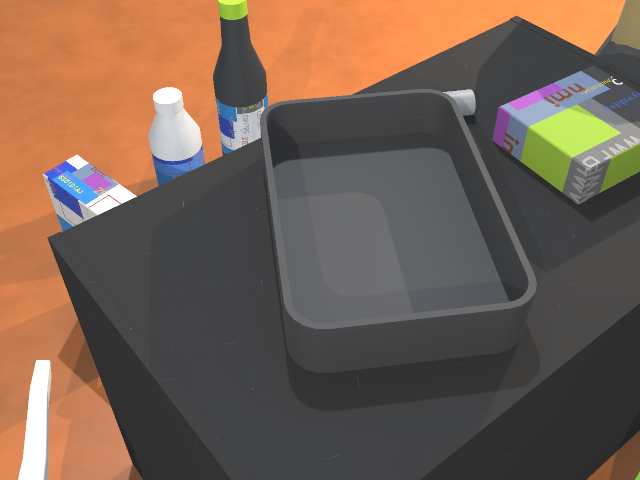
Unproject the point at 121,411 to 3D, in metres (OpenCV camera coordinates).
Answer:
(-0.147, 0.127, 0.560)

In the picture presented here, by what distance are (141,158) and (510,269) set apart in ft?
2.143

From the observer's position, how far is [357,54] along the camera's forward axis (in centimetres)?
113.2

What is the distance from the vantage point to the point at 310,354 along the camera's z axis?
1.254 ft

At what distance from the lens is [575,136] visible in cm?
48.2

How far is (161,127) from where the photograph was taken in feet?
2.592

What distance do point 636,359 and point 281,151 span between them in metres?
0.276

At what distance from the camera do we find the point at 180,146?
0.797 meters

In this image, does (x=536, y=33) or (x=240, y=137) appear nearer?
(x=536, y=33)

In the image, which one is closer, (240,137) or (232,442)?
(232,442)

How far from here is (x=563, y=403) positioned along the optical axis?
0.442 meters

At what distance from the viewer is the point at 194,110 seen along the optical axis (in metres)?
1.035

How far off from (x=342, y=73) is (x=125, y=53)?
0.332 m

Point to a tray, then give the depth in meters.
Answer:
[389, 233], 0.460 meters

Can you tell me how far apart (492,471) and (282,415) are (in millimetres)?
135

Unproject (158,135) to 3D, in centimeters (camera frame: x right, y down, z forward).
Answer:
(-17.0, -11.0, 79.5)

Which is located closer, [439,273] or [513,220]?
[439,273]

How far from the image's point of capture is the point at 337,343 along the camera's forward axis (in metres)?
0.375
